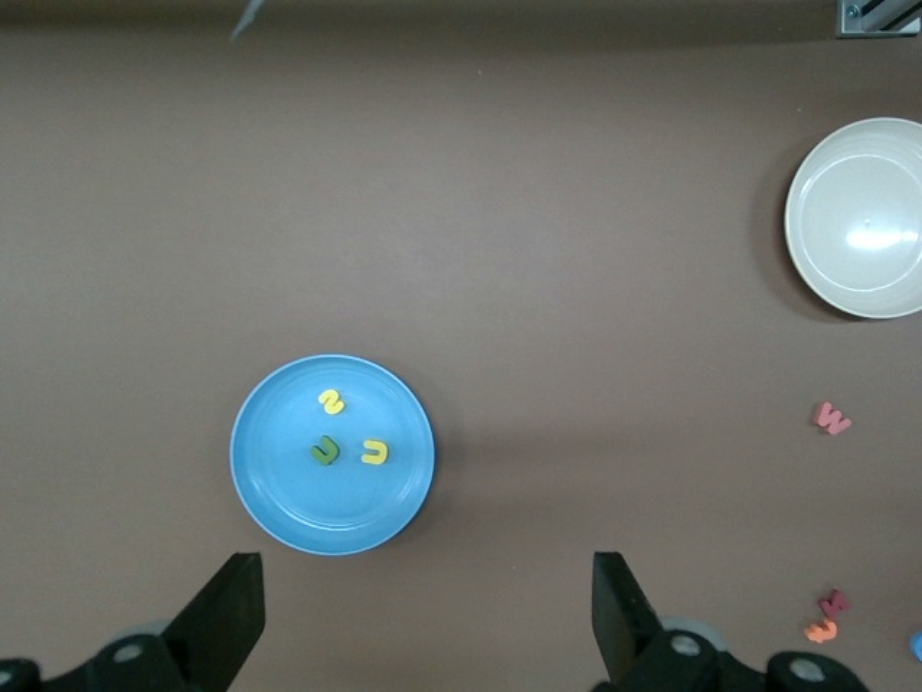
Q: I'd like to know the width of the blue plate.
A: I'd say 19.8 cm.
